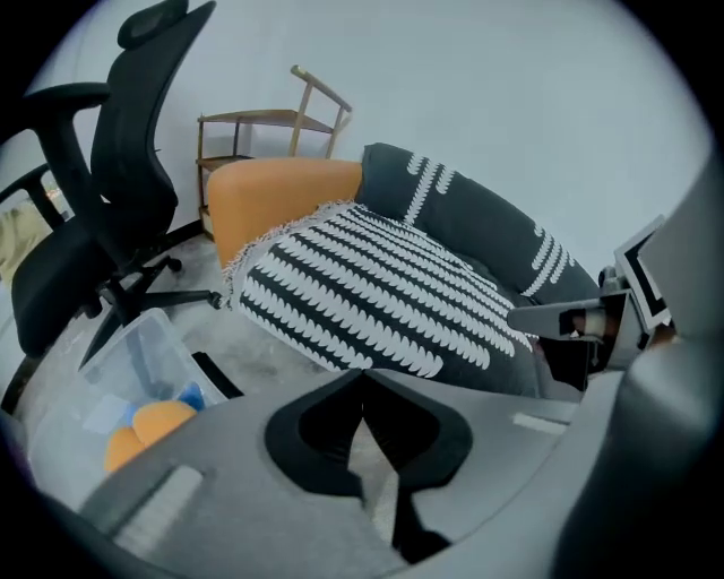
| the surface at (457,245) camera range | 551 millimetres |
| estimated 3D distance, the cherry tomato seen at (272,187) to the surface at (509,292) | not in the image |
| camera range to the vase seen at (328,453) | not in the image |
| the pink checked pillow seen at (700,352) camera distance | not found |
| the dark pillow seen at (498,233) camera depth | 487 millimetres |
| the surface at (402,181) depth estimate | 537 millimetres |
